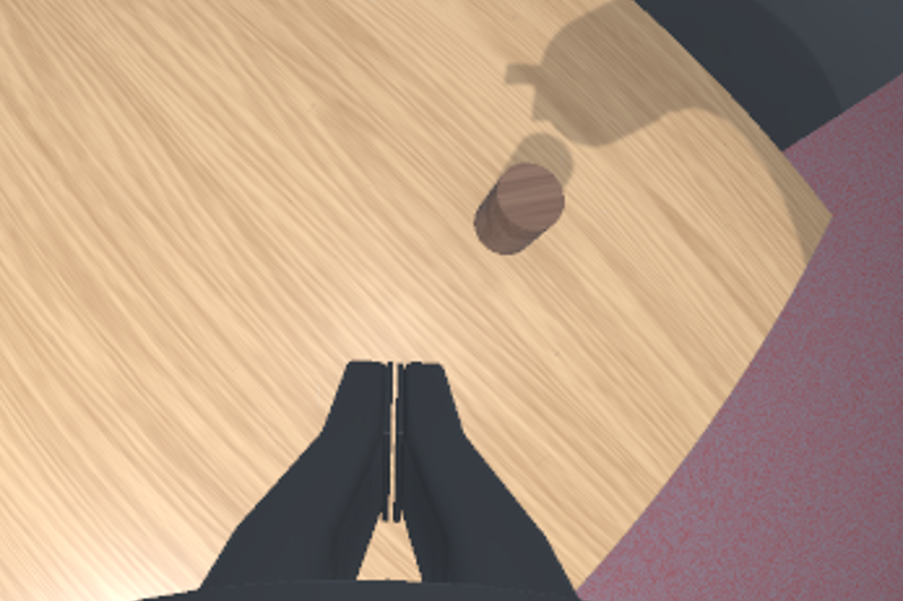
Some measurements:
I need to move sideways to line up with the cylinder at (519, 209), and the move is 64 millimeters right.
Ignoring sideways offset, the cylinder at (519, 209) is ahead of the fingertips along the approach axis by 204 millimeters.
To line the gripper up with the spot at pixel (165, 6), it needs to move 170 millimeters left.
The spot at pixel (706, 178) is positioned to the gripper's right.
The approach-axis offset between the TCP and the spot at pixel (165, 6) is 313 millimeters.
